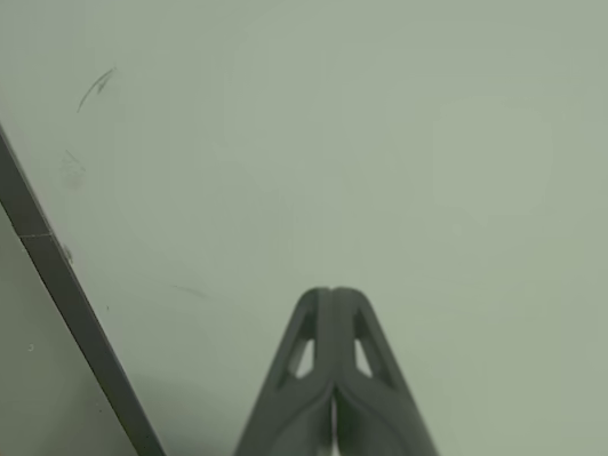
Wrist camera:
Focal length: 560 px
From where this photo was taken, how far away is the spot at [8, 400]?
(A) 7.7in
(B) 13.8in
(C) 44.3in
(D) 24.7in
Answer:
D
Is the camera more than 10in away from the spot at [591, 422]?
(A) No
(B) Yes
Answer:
B
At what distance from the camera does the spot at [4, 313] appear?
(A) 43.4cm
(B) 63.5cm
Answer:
B
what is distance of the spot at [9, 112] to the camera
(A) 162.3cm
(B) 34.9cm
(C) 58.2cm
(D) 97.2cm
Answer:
C
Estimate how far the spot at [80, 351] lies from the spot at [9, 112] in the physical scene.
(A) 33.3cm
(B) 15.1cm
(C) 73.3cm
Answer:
A
